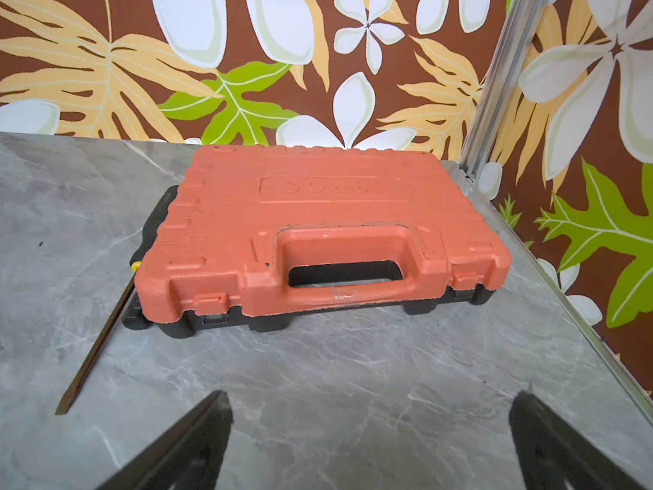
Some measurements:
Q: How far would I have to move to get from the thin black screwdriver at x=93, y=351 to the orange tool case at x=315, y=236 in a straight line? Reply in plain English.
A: Roughly 6.2 inches.
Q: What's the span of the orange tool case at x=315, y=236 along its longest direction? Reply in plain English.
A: 10.2 inches, roughly.
